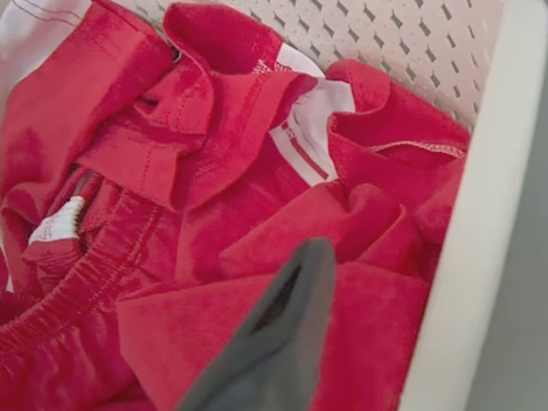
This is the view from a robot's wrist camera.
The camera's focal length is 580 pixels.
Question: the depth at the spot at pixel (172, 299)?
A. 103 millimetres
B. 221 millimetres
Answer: B

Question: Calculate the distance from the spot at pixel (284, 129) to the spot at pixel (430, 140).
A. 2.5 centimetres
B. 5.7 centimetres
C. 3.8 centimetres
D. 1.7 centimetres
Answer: B

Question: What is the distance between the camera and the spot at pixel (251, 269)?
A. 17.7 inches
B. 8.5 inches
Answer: B

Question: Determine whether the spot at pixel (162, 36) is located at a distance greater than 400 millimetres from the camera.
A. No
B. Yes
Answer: A

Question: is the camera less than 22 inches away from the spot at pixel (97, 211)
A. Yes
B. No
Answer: A

